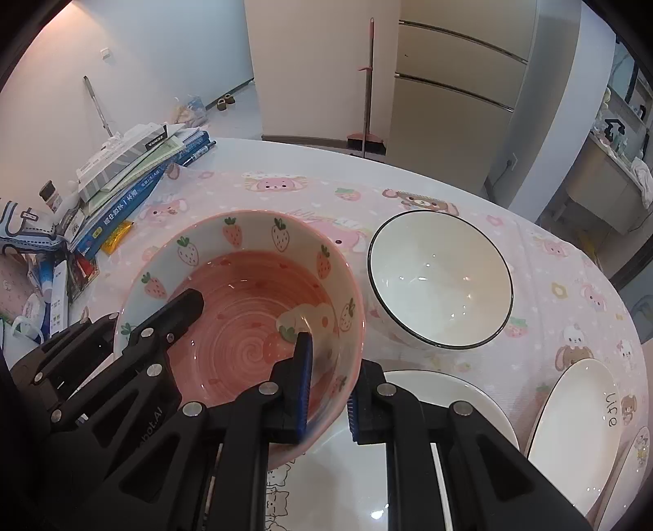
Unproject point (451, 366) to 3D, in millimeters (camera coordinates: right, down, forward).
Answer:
(106, 77, 184)

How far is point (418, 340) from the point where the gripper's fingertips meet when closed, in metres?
0.055

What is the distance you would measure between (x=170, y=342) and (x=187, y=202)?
254 millimetres

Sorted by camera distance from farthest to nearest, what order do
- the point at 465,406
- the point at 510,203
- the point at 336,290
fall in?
1. the point at 510,203
2. the point at 336,290
3. the point at 465,406

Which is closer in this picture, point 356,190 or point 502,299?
point 502,299

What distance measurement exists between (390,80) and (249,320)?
51.55 inches

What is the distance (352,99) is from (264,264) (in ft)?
4.782

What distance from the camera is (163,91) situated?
60.37 inches

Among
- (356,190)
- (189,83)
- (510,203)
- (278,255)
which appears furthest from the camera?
(189,83)

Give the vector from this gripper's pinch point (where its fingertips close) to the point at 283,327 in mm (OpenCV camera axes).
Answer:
(-26, -5, 17)

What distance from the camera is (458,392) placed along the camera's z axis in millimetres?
146

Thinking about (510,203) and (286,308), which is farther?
(510,203)

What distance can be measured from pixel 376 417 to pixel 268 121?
1925mm

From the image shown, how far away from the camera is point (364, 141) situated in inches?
49.74

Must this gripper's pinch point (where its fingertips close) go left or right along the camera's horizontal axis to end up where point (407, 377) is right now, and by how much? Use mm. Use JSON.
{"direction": "right", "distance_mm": 54}

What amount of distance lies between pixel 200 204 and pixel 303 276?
0.785ft

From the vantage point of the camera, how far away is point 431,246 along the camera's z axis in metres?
0.200

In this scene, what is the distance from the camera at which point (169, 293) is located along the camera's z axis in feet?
0.416

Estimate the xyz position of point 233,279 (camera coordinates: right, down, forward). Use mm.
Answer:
(-57, 2, 148)

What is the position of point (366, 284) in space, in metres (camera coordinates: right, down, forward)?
(0.037, 0.008, 0.227)

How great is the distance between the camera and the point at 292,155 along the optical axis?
34.3cm

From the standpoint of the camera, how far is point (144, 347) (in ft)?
0.277

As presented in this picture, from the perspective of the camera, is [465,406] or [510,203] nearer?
[465,406]

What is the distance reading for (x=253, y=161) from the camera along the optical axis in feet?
1.110

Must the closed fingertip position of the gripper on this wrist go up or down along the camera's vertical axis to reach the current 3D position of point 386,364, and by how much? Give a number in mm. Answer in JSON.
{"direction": "down", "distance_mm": 35}

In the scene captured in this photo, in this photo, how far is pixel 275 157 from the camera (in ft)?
1.121

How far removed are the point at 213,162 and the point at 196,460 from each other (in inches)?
15.94
